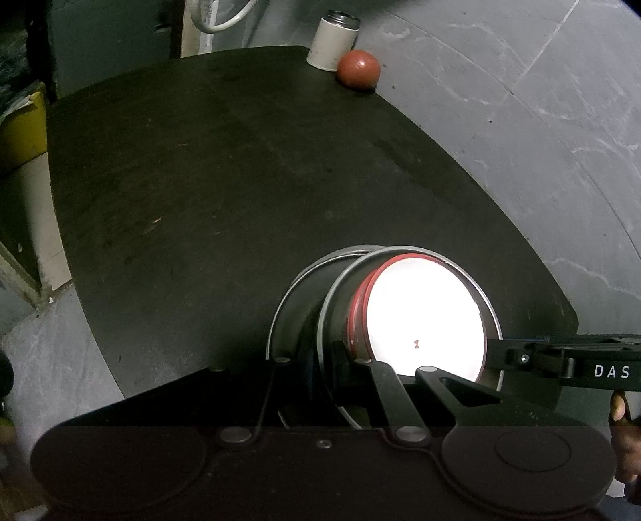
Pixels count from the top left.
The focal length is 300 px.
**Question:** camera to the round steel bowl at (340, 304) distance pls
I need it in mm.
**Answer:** The depth is 153 millimetres.

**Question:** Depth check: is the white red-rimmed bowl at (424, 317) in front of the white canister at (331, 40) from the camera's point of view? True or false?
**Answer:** True

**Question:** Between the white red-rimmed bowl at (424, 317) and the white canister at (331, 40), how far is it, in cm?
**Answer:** Roughly 47.2 centimetres.

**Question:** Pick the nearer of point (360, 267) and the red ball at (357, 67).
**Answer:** Point (360, 267) is nearer the lens.

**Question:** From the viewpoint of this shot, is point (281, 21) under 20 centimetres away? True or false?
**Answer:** False

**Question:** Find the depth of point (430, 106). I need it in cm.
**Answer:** Somewhere near 39.3 centimetres.

